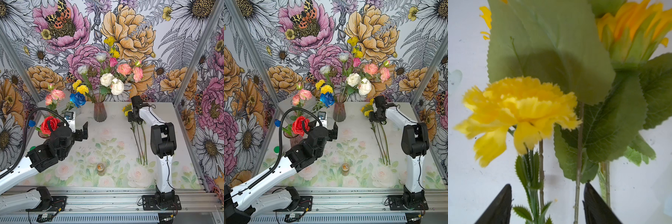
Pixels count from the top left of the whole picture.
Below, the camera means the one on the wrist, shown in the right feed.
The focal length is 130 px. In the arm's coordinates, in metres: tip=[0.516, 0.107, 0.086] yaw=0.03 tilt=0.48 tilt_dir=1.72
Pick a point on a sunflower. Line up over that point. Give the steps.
Sunflower: pixel (638, 29)
Going straight down, the gripper lands at: (551, 158)
Error right in the picture ≈ 0.062 m
Error up in the picture ≈ 0.109 m
Picture right, in the arm's axes = (cos(yaw), sin(yaw)) = (cos(0.03), sin(0.03)) = (1.000, 0.030)
Picture up, in the arm's axes = (-sin(yaw), cos(yaw)) = (-0.030, 1.000)
Move = error right * picture right + error up * picture up = 0.062 * (1.000, 0.030) + 0.109 * (-0.030, 1.000) = (0.059, 0.111) m
New position = tip + move = (0.516, 0.107) + (0.059, 0.111) = (0.575, 0.218) m
Length of the move = sqrt(0.059^2 + 0.111^2) = 0.126 m
Lined up before the move (within 0.02 m)? 0.126 >= 0.02, so no
